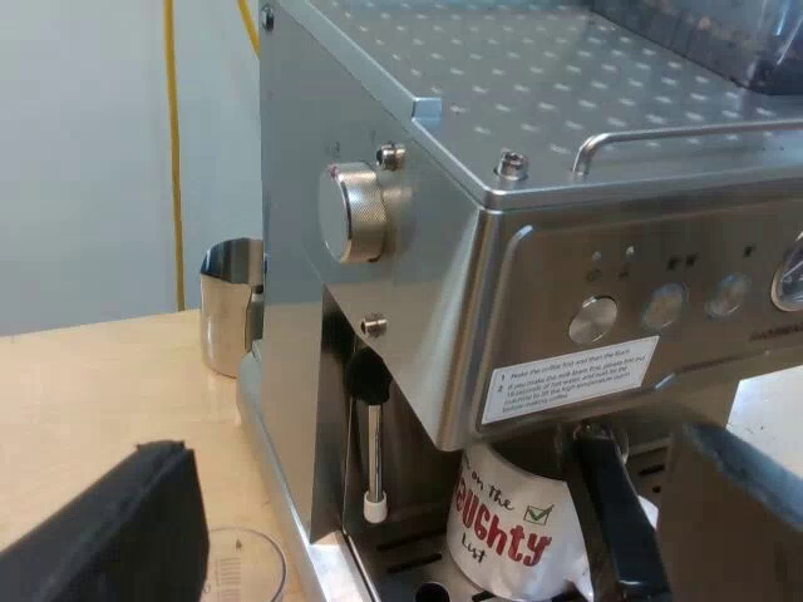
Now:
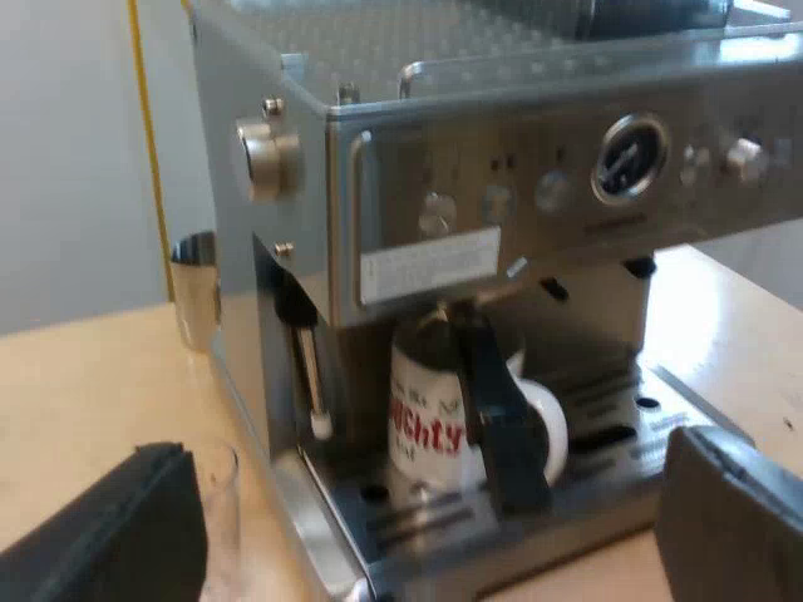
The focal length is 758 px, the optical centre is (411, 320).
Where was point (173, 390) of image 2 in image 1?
[192, 421]
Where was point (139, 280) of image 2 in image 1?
[150, 264]
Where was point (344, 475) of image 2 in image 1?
[394, 565]
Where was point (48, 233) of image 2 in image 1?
[56, 208]
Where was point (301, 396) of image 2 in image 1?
[351, 465]
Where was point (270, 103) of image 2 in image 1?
[387, 154]
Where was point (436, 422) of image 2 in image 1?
[517, 527]
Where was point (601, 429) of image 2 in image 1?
hidden
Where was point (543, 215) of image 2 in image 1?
[711, 321]
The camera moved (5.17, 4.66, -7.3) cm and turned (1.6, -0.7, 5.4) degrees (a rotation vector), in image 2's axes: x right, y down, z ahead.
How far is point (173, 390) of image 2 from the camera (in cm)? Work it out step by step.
Same point in image 1: (192, 421)
Lens distortion: small
Without the rotation = (192, 421) rotated by (-1.6, 0.7, -5.4) degrees = (212, 462)
Disparity in y = 462 - 390 = 72 px
Pixels from centre = 462 - 320 = 142 px
Depth = (focal length * move down - pixels from centre * move ahead) / disparity = (758 * 4.66 - 142 * (-7.3)) / 72 = (3532.28 - (-1036.6)) / 72 = 4568.88 / 72 = 63.5 cm
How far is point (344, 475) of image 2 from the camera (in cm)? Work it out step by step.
Same point in image 1: (394, 565)
Lens distortion: small
Without the rotation = (394, 565) rotated by (-1.6, 0.7, -5.4) degrees = (427, 589)
Disparity in y = 589 - 475 = 114 px
Pixels from centre = 589 - 320 = 269 px
Depth = (focal length * move down - pixels from centre * move ahead) / disparity = (758 * 4.66 - 269 * (-7.3)) / 114 = (3532.28 - (-1963.7)) / 114 = 5495.98 / 114 = 48.2 cm
